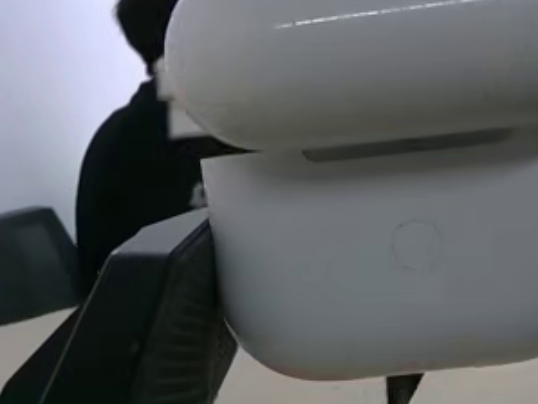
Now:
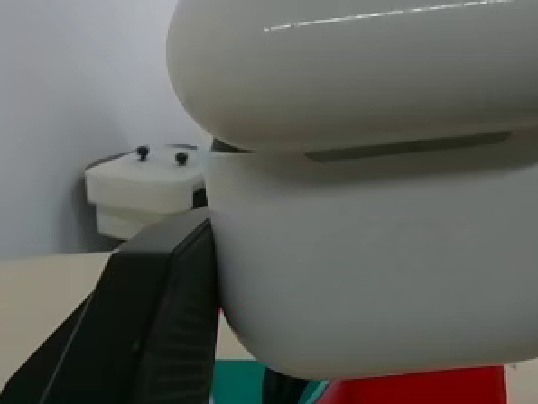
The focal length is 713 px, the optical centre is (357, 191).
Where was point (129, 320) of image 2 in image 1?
on the gripper
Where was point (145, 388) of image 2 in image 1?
on the gripper
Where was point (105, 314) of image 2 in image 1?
on the gripper
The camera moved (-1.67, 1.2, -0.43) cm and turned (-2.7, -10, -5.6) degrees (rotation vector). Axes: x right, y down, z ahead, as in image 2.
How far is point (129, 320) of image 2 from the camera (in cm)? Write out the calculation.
Match in image 1: it moves with the camera, so can't triangulate
Depth ≈ 6.9 cm
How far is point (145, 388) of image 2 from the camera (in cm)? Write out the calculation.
Match in image 1: it moves with the camera, so can't triangulate
Depth ≈ 6.5 cm
